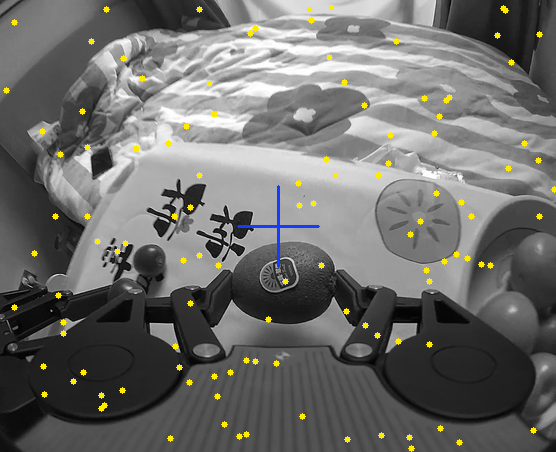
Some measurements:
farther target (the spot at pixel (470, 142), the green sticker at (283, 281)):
The spot at pixel (470, 142).
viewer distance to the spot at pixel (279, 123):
581 mm.
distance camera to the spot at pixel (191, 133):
633 mm.
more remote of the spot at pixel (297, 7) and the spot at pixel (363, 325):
The spot at pixel (297, 7).
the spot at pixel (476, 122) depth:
468 mm.
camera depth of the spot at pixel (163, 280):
216 mm.
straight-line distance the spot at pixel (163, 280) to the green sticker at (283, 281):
152 mm.
